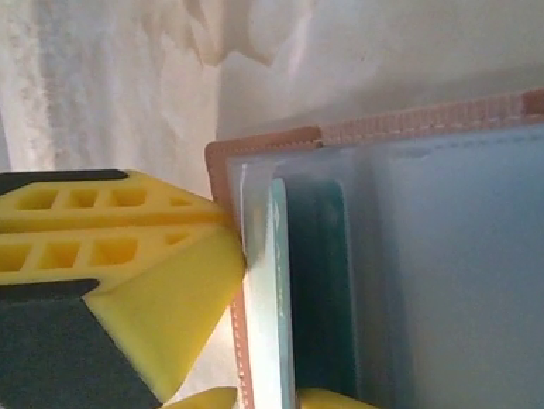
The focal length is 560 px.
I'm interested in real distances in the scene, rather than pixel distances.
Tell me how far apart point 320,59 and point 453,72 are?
32 mm

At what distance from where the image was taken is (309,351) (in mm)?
107

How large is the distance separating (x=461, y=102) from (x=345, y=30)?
0.029 metres

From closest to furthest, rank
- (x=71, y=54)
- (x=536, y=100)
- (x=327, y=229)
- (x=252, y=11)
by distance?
(x=536, y=100) → (x=327, y=229) → (x=252, y=11) → (x=71, y=54)

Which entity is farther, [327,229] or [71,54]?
[71,54]

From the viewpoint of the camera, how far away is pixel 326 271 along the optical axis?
0.332 ft

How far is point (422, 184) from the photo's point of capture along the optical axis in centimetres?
8.0

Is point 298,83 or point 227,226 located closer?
point 298,83

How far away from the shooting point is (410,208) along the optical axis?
0.270 feet

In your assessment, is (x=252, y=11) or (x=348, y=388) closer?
(x=348, y=388)

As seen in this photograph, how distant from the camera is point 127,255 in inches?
5.08

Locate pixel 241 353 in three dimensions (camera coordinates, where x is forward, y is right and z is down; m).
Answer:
(0.165, -0.009, 0.044)

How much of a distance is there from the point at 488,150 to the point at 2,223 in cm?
11.5

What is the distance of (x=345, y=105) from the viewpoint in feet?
0.344

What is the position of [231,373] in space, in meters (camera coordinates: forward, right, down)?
(0.180, -0.013, 0.055)

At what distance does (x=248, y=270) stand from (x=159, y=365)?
3.3 centimetres

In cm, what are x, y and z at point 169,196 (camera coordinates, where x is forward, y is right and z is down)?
(14.5, -2.7, -0.2)

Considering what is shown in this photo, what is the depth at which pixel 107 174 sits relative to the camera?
0.156 m

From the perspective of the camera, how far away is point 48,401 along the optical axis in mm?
122

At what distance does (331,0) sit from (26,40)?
0.329 meters

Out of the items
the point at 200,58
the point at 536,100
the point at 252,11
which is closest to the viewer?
the point at 536,100

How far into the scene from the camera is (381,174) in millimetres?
87
